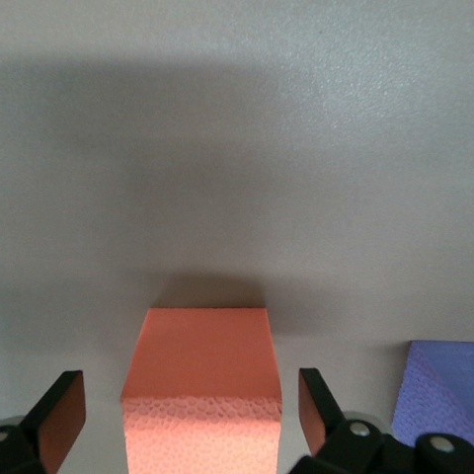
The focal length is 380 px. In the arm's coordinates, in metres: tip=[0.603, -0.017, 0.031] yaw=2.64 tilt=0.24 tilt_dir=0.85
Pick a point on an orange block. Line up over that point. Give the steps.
Orange block: pixel (201, 397)
Where the gripper would land: (191, 377)
Gap right in the image ≈ 0.007 m
Gap up in the image ≈ 0.011 m (as if seen from straight overhead; perspective puts the point's pixel below the landing spot)
Image right, in the arm's axes = (cos(yaw), sin(yaw)) = (cos(2.64), sin(2.64)) = (-0.877, 0.481)
Image up, in the arm's axes = (-sin(yaw), cos(yaw)) = (-0.481, -0.877)
Move = gap right × image right + gap up × image up = 0.007 × (-0.877, 0.481) + 0.011 × (-0.481, -0.877) = (-0.011, -0.006) m
Target = tip + move = (0.603, -0.017) + (-0.011, -0.006) = (0.592, -0.023) m
Distance to move = √((-0.011)² + (-0.006)²) = 0.013 m
Lined up to begin with (within 0.02 m)? 0.013 < 0.02, so yes
